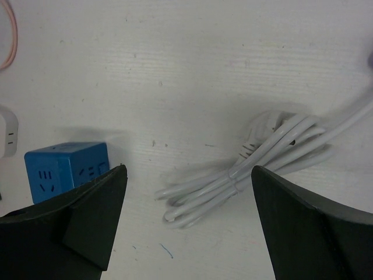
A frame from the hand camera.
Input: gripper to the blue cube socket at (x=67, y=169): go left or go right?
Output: left
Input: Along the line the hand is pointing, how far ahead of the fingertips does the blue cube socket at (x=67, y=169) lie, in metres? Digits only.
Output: 0.040
